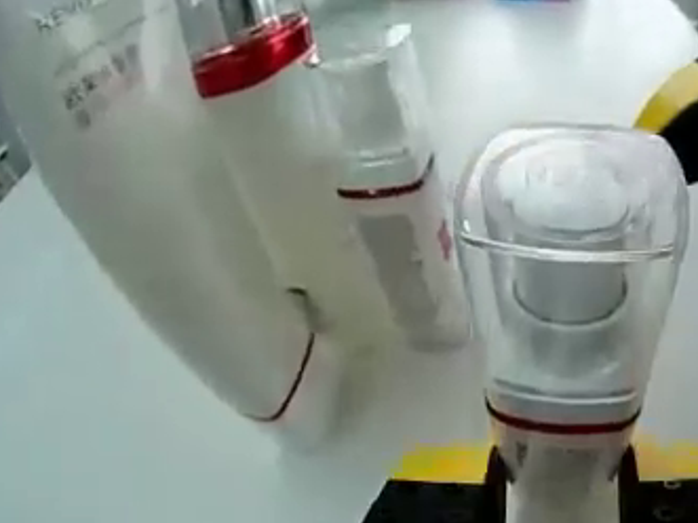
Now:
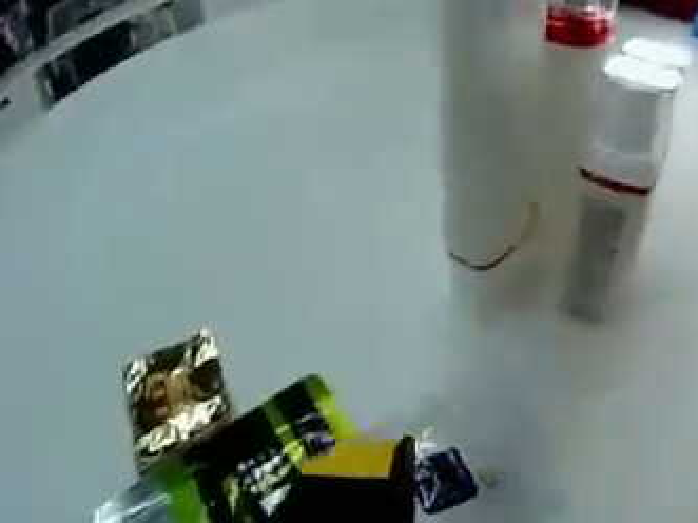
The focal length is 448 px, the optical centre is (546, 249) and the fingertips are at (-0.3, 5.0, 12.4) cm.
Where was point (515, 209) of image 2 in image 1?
[282, 310]
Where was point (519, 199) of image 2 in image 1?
[278, 295]
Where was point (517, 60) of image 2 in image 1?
[153, 151]
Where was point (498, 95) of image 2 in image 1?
[150, 216]
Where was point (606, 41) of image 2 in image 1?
[305, 51]
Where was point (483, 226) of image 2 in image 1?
[261, 362]
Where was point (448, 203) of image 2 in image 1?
[201, 373]
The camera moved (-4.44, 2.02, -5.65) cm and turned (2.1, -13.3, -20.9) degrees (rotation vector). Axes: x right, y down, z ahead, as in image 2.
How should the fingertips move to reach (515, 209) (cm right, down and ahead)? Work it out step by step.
Match in image 1: (282, 310)
Lens distortion: too large to triangulate
Depth ≈ 18.2 cm
Right of the camera = (x - centre x) · depth / focal length = (515 - 546) · 18.2 / 448 = -1.3 cm
Down from the camera = (y - centre y) · depth / focal length = (209 - 249) · 18.2 / 448 = -1.6 cm
From the fingertips = (right, down, depth) - fingertips = (-1.3, -1.6, 18.2) - (-0.3, 5.0, 12.4) = (-1.0, -6.6, 5.8) cm
Between the fingers? no
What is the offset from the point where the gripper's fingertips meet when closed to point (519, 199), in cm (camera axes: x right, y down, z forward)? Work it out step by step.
Match in image 1: (278, 295)
Lens distortion: too large to triangulate
Depth ≈ 18.2 cm
Right of the camera = (x - centre x) · depth / focal length = (519 - 546) · 18.2 / 448 = -1.1 cm
Down from the camera = (y - centre y) · depth / focal length = (199 - 249) · 18.2 / 448 = -2.0 cm
From the fingertips = (right, down, depth) - fingertips = (-1.1, -2.0, 18.2) - (-0.3, 5.0, 12.4) = (-0.8, -7.0, 5.8) cm
Between the fingers? no
